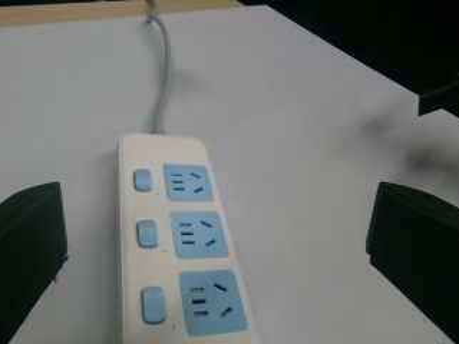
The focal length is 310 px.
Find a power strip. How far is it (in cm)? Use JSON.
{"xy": [184, 303], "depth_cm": 16.7}
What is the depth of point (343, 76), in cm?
49.2
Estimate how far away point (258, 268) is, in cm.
22.6
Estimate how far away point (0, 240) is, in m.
0.062
